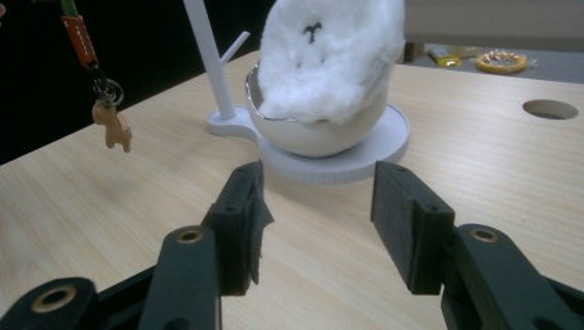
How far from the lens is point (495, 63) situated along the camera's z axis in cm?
190.1

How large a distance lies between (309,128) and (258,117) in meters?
0.051

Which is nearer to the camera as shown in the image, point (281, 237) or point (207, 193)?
point (281, 237)

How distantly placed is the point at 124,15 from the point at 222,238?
698 millimetres

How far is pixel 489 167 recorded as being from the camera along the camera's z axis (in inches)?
10.75

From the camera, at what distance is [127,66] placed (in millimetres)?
637

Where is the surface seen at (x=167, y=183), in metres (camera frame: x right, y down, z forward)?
(-0.133, 0.020, 0.320)

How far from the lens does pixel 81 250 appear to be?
258 millimetres

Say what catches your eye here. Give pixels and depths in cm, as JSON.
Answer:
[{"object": "bowl", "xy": [317, 138], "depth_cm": 25.3}, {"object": "orange strap", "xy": [80, 37], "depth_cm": 23.1}, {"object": "small wooden animal charm", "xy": [113, 127], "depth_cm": 27.5}]

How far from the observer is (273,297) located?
0.659 feet

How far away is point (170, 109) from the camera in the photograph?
48.1 centimetres

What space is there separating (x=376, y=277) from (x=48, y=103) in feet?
2.301

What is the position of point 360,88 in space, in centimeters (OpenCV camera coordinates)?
(4.7, -5.2, 20.5)

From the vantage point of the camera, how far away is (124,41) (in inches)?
24.32

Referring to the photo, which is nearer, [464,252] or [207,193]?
[464,252]

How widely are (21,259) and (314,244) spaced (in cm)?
25.7

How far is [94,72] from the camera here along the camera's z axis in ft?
0.809
